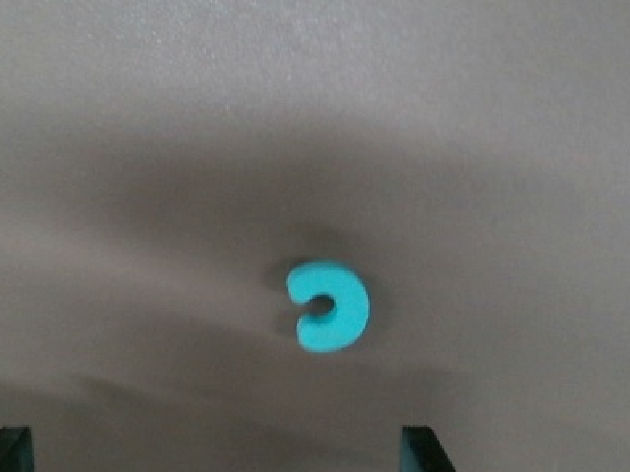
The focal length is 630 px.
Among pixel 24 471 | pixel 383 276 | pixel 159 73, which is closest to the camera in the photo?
pixel 24 471

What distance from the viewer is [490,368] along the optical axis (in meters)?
0.198

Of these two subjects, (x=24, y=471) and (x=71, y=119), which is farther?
(x=71, y=119)

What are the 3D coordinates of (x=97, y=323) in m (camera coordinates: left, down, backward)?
(0.066, 0.026, -0.184)

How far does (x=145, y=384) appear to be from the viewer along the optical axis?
0.622ft

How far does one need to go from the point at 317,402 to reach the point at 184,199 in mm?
75

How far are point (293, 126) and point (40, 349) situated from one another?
0.333 feet

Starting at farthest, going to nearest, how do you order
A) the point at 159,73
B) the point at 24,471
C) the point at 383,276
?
the point at 383,276, the point at 159,73, the point at 24,471

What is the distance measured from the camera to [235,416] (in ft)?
0.639

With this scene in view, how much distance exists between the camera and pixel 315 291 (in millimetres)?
180

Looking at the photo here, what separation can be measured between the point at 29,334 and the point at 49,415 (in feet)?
0.088

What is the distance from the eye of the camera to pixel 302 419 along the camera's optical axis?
197 mm

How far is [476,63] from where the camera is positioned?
0.176 metres

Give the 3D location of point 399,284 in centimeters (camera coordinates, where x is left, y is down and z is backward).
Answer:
(-2.5, 1.4, -18.9)

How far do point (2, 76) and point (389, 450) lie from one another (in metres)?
0.162

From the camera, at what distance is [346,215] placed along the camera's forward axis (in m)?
0.183

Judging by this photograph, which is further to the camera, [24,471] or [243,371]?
[243,371]

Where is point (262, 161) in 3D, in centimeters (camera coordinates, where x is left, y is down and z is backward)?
(1.5, -2.1, -17.7)

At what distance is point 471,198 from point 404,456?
7.6 centimetres

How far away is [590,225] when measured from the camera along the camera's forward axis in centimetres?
19.0

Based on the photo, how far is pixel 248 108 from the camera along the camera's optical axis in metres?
0.173

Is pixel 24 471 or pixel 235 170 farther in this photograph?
pixel 235 170
